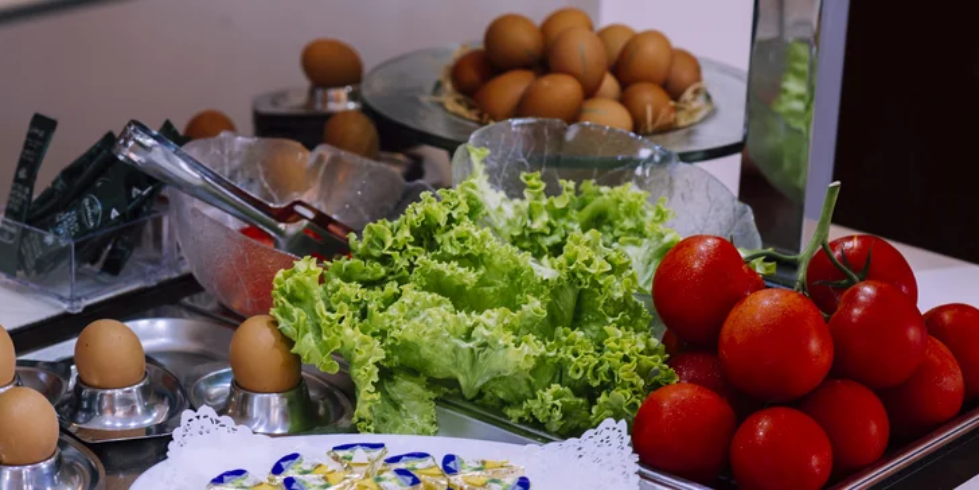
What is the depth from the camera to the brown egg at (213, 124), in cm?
186.6
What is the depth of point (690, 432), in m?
0.960
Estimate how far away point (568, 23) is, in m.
1.932
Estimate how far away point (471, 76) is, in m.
1.908
